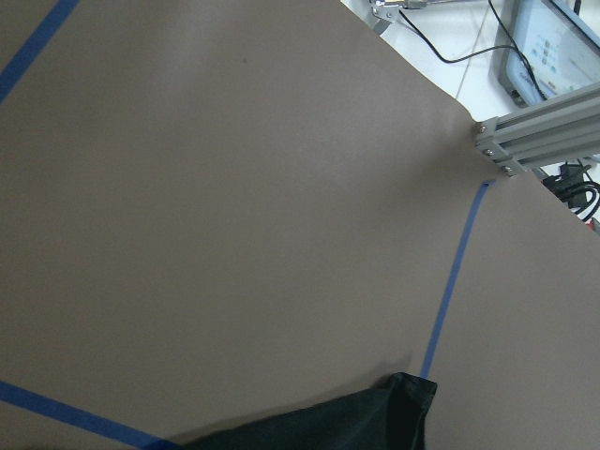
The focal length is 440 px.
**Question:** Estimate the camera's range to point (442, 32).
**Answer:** About 62.3 cm from the camera.

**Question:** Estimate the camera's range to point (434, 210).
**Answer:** About 43.8 cm from the camera.

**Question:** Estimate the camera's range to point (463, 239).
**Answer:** About 45.3 cm from the camera.

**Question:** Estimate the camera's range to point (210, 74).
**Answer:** About 33.9 cm from the camera.

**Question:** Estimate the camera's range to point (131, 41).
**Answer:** About 31.3 cm from the camera.

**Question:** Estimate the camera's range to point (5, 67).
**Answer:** About 27.4 cm from the camera.

